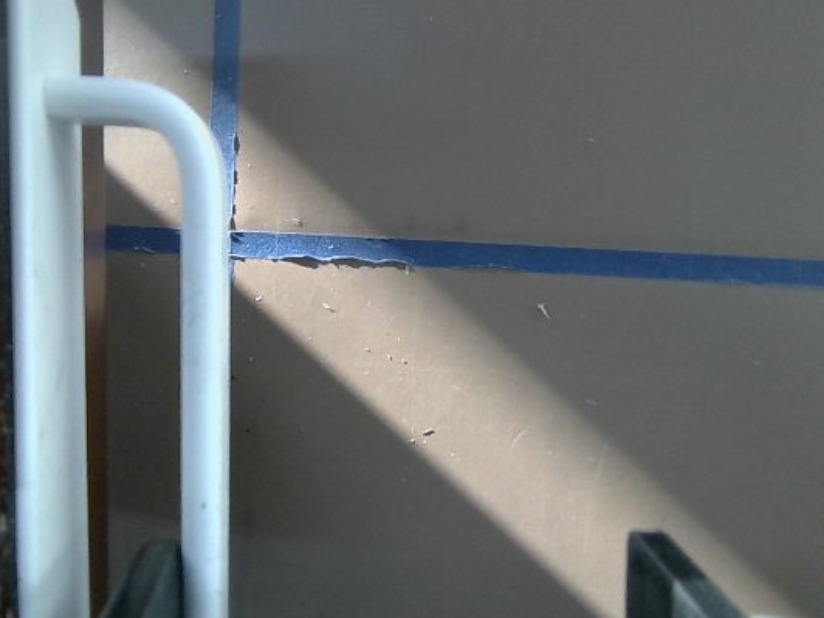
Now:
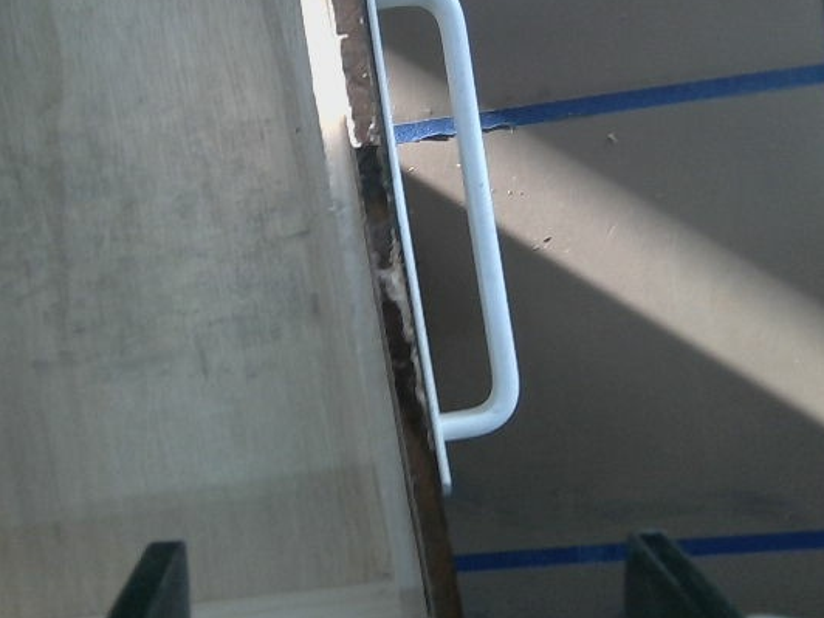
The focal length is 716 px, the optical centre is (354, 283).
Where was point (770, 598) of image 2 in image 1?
out of view
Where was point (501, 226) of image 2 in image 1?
[368, 402]
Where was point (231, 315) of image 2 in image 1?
out of view
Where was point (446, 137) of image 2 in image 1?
[316, 263]
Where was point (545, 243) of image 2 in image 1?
[425, 438]
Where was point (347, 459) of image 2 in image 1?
out of view
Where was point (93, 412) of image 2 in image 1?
out of view
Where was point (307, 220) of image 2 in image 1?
out of view
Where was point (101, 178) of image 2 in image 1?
out of view
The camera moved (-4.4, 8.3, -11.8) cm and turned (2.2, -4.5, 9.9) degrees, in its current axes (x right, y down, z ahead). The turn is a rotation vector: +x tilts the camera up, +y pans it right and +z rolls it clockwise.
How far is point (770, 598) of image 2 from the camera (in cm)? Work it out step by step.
Same point in image 1: out of view, so can't triangulate
Depth by eye ≈ 37.6 cm
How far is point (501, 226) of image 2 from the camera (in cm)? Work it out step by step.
Same point in image 1: (368, 402)
Lens distortion: small
Corrected for the turn = (368, 402) rotated by (-2.2, 4.5, -9.9) degrees = (447, 422)
Disparity in y = 422 − 226 = 196 px
Pixels from centre = 422 − 283 = 139 px
Depth = (focal length × move down − pixels from centre × move ahead) ÷ disparity = (716 × 8.3 − 139 × (-11.8)) ÷ 196 = (5942.8 − (-1640.2)) ÷ 196 = 7583 ÷ 196 = 38.7 cm
